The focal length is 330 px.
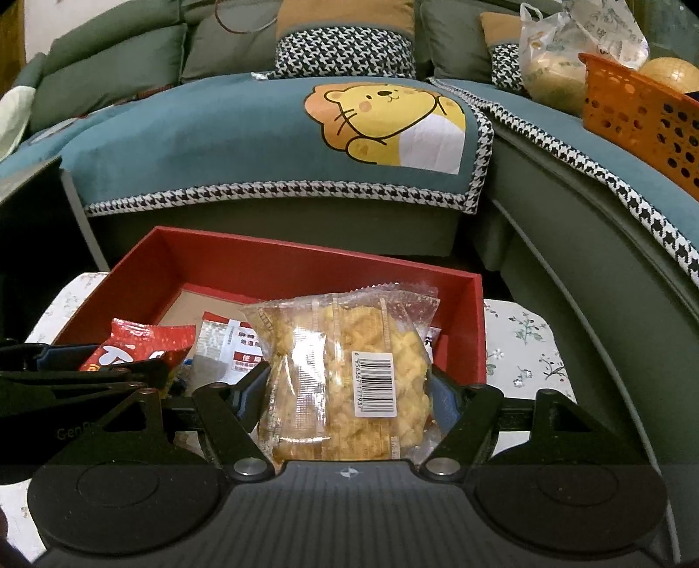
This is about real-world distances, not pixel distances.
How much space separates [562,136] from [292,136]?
362mm

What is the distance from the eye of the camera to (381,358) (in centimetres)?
12.2

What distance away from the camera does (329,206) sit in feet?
1.581

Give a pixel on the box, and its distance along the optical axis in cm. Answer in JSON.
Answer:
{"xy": [305, 266], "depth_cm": 24.9}

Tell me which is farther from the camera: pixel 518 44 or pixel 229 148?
pixel 518 44

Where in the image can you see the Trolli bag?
(140, 343)

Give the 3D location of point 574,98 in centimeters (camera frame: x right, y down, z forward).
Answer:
(43.2, -37.8, 42.5)

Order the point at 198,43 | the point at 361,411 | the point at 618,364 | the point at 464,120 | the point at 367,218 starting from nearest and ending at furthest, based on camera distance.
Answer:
the point at 361,411, the point at 618,364, the point at 464,120, the point at 367,218, the point at 198,43

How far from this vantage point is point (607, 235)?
242 millimetres

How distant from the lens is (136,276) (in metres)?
0.244

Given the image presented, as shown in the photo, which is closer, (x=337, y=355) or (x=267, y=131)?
(x=337, y=355)

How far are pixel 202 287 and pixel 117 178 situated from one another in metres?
0.313

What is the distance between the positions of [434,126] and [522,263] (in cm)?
24.6

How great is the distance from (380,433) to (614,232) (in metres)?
0.293

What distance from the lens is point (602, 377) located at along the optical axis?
0.258m

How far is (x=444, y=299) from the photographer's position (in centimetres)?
23.6

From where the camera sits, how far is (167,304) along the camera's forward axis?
0.930 ft

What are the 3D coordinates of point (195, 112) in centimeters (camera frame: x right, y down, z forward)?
(-22.5, -27.1, 39.0)

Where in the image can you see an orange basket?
(642, 117)

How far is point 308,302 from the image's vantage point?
0.135 metres
